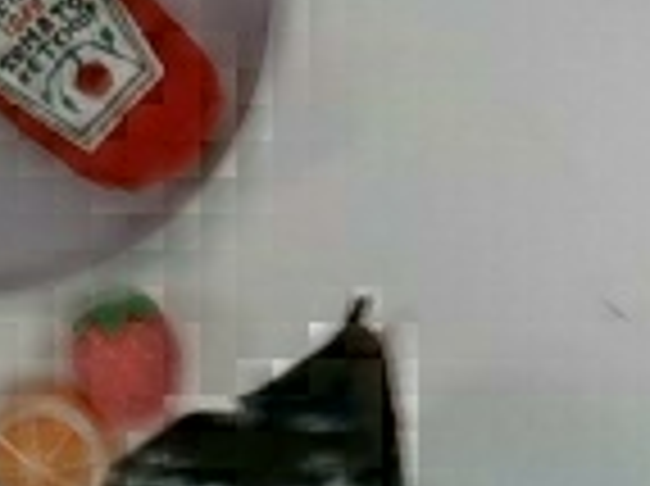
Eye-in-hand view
### 10 inches: is the spot at (584, 115) farther than that from the camera? Return a boolean.
true

### Find the distance between the spot at (111, 415) and the camera. Use inches. No need to be exact.
23

### Checking: how far is the spot at (111, 415) from the spot at (265, 238) in inches? No need to be exact.
4

### At what distance from the camera does the spot at (265, 238) appear in inches? No need to be exact.
23

